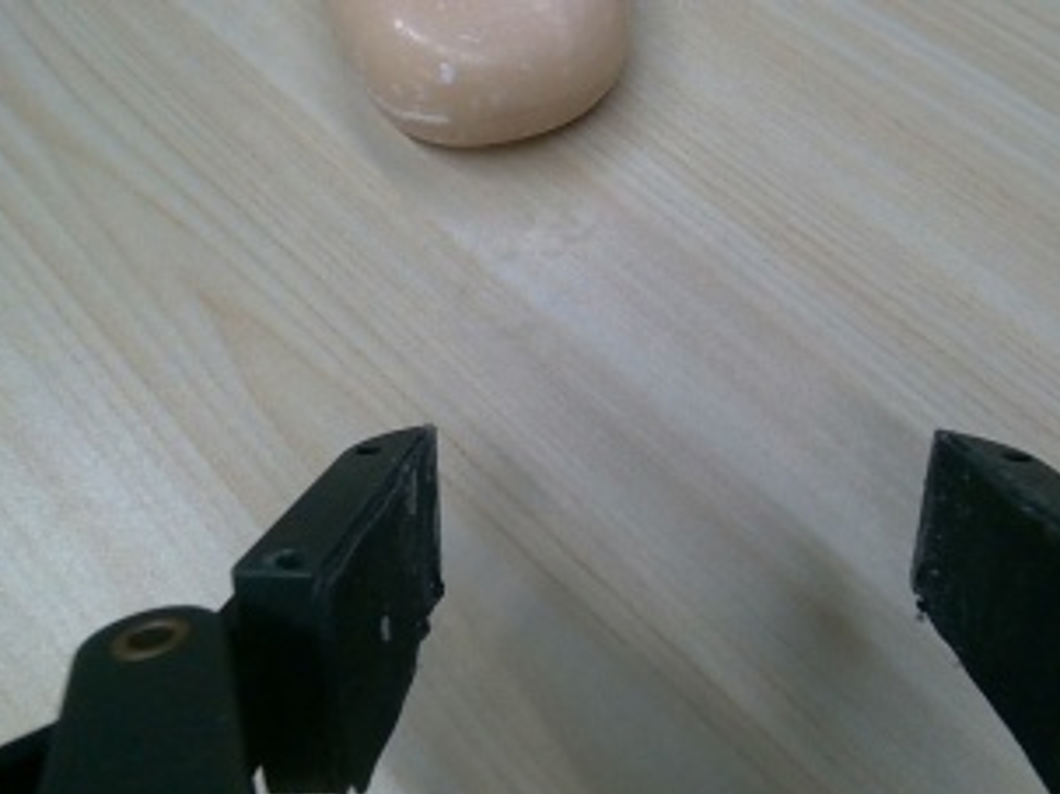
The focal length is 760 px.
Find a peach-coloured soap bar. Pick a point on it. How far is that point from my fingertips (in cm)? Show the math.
Where the fingertips would meet: at (664, 463), depth ≈ 11.2 cm
Peach-coloured soap bar: at (484, 71), depth ≈ 13.0 cm
Forward = object depth - fingertip depth = 13.0 - 11.2 = 1.8 cm
Right of the fingertips ≈ -2.9 cm
Down from the fingertips ≈ -6.6 cm
Straight-line distance = sqrt(forward^2 + right^2 + down^2) = sqrt(1.8^2 + (-2.9)^2 + (-6.6)^2) = 7.4 cm
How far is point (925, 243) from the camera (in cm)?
14.3
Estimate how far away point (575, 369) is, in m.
0.134
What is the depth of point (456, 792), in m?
0.113
